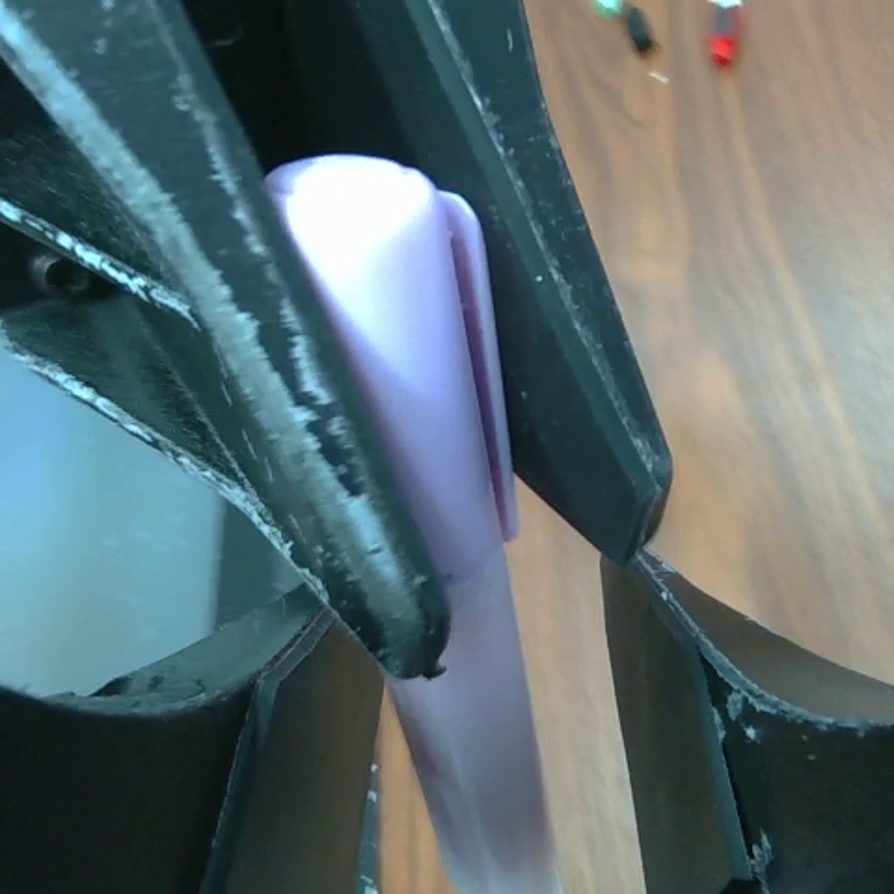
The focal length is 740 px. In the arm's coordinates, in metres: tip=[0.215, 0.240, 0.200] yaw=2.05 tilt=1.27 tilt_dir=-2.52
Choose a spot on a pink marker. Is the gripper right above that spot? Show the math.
Pink marker: at (390, 246)
Where the gripper would land: (495, 546)
Error right in the image ≈ 0.034 m, ignoring height (the point only appears left of the landing spot because of the viewpoint)
Error up in the image ≈ 0.002 m
Image right, in the arm's axes = (cos(yaw), sin(yaw)) = (cos(2.05), sin(2.05)) = (-0.461, 0.887)
Image up, in the arm's axes = (-sin(yaw), cos(yaw)) = (-0.887, -0.461)
Move = error right · image right + error up · image up = 0.034 · (-0.461, 0.887) + 0.002 · (-0.887, -0.461) = (-0.017, 0.029) m
Goal = tip + move = (0.215, 0.240) + (-0.017, 0.029) = (0.198, 0.269) m
Length of the move = √((-0.017)² + 0.029²) = 0.034 m
Lined up (within 0.02 m)? 0.034 ≥ 0.02, so no
